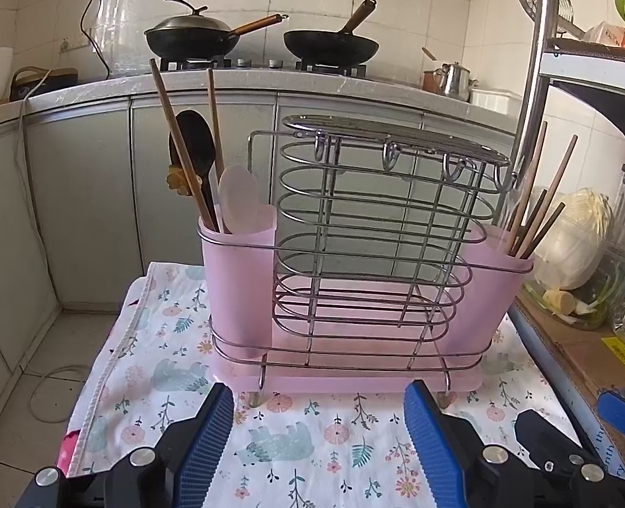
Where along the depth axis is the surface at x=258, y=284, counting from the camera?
About 10.2 in.
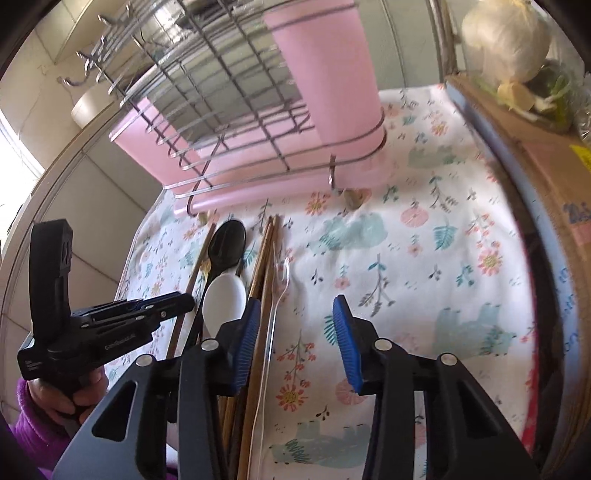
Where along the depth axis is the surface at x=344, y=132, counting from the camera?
About 6.0 in.
